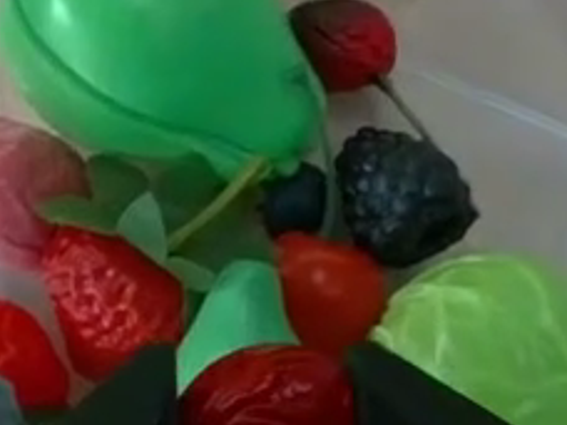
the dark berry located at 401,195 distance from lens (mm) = 141
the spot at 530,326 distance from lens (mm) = 122
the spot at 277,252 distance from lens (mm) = 134
